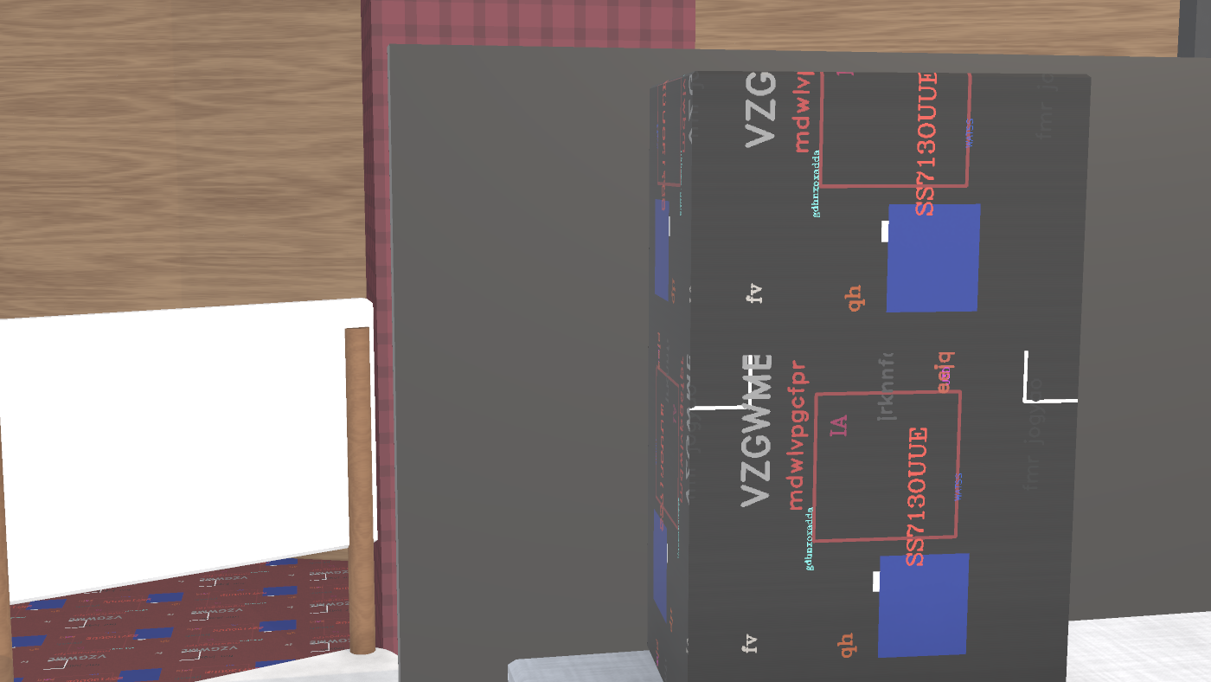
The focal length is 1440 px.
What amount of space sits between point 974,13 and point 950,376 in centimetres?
307.0

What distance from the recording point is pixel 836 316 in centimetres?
32.7

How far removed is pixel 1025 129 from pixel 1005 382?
0.191 ft

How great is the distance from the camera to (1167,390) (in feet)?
2.615

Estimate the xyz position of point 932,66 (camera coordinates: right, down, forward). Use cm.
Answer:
(17.0, -14.3, 74.6)

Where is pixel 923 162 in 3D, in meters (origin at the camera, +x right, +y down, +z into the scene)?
(0.072, -0.040, 0.325)

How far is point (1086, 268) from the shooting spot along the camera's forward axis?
77.8cm

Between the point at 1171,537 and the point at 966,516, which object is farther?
the point at 1171,537

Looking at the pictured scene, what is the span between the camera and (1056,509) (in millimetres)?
339

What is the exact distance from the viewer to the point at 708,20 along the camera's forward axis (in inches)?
130.40

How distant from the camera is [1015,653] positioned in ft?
1.122

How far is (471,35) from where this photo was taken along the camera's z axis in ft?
7.978

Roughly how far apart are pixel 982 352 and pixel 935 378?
0.012m

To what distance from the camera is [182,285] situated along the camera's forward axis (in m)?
3.601

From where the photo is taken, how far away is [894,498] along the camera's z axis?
1.094ft

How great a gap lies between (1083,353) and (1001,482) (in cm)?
47.9

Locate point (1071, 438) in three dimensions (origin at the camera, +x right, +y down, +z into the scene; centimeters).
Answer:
(10.9, 2.3, 33.7)

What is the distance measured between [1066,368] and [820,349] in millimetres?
59

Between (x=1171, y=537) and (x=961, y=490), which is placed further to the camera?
(x=1171, y=537)

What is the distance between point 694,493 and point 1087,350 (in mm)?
518

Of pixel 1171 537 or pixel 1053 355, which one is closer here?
pixel 1053 355
